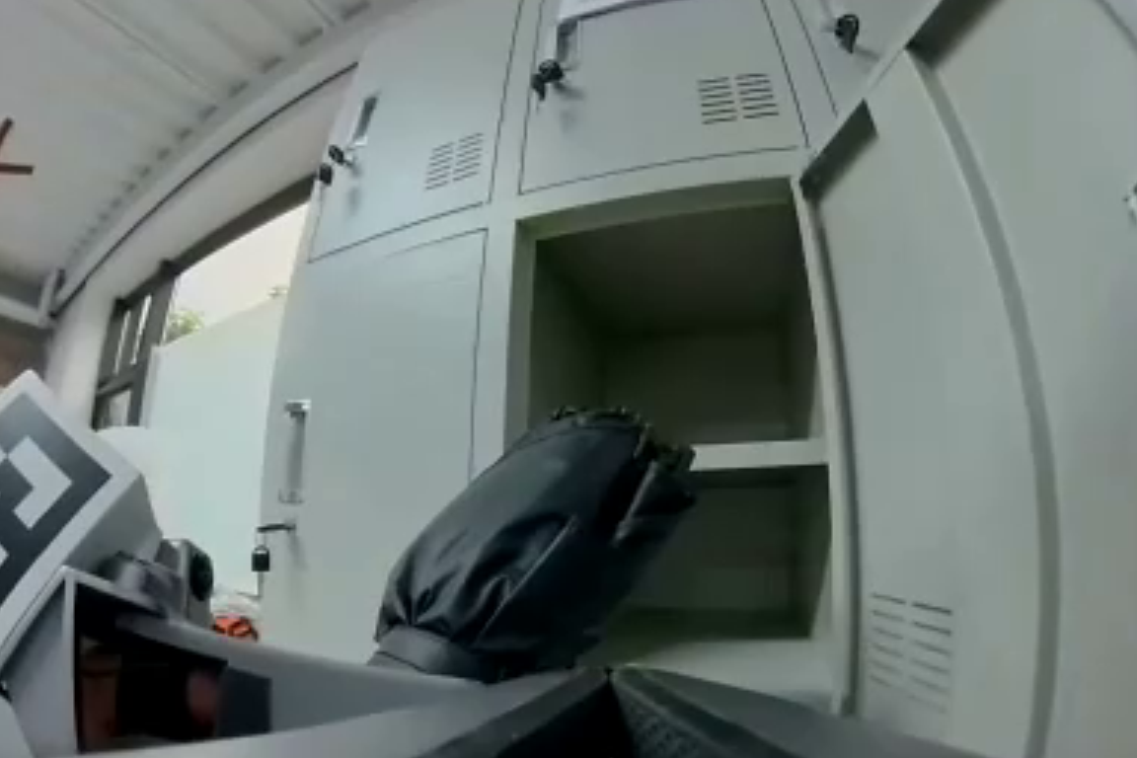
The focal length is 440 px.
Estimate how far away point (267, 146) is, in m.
1.46
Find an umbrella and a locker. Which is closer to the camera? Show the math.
Umbrella: at (534, 540), depth ≈ 14.9 cm
Locker: at (682, 380), depth ≈ 74.0 cm
Compare the depths: 14.9 < 74.0
Closer to the camera: umbrella
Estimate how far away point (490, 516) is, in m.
0.16
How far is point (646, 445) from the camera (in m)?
0.18
